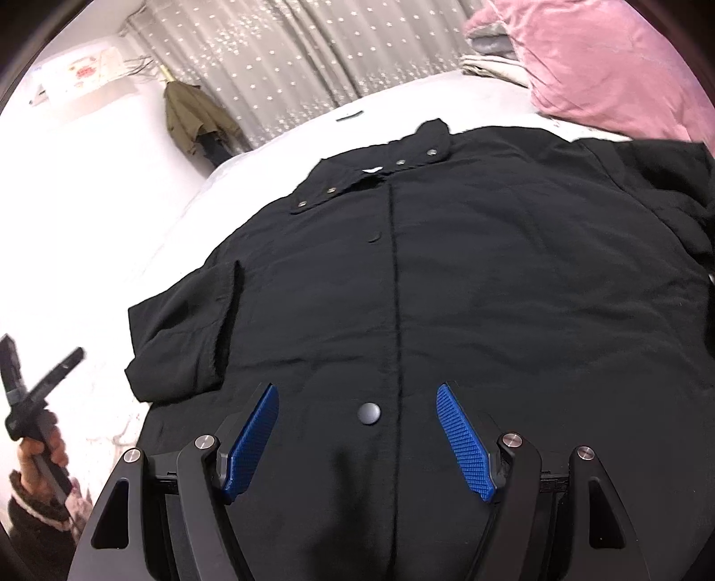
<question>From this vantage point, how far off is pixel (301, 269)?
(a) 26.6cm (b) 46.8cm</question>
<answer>a</answer>
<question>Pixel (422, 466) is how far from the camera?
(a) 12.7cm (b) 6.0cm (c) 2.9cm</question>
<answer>a</answer>
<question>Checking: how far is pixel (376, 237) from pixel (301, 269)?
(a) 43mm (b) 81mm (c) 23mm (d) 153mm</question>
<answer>b</answer>
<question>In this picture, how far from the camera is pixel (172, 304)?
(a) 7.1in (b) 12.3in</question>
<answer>b</answer>
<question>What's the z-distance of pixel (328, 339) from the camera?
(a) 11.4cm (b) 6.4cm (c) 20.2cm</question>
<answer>c</answer>
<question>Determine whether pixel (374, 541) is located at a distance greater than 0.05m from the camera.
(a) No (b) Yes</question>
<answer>b</answer>
